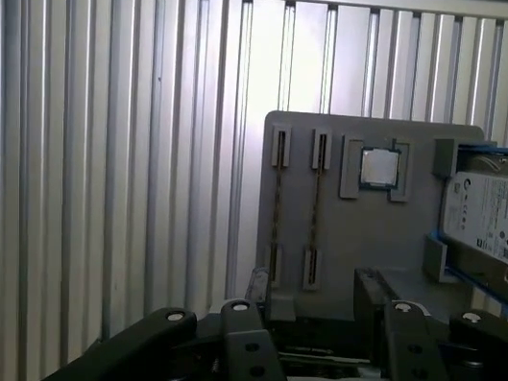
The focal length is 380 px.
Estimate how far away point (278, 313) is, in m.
0.340
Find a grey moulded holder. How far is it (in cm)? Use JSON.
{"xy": [361, 242], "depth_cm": 35.7}
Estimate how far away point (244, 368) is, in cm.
8.2
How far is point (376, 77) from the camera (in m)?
0.350
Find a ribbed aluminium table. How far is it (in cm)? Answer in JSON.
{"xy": [122, 135], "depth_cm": 34.9}
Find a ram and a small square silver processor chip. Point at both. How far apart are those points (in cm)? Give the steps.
Ram: at (277, 211), depth ≈ 34.9 cm
Small square silver processor chip: at (379, 167), depth ≈ 34.0 cm
Difference in the image plane ≈ 10.1 cm
Depth difference = 34.9 - 34.0 = 0.9 cm
Distance = √(difference in the image plane² + depth difference²) = √(10.1² + 0.9²) = 10.1 cm
